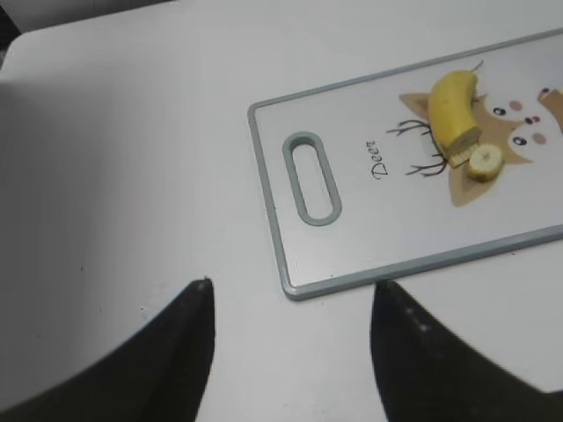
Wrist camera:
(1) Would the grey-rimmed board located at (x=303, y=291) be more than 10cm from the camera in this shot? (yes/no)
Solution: yes
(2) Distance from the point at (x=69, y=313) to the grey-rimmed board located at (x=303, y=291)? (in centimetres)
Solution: Around 19.2cm.
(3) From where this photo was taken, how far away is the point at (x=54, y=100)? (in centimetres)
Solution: Looks like 50.3cm.
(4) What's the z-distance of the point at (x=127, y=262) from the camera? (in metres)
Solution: It's roughly 0.376m from the lens.
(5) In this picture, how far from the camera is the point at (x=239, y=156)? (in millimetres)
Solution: Approximately 428mm.
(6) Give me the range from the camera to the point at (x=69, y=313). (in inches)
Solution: Close to 14.0in.
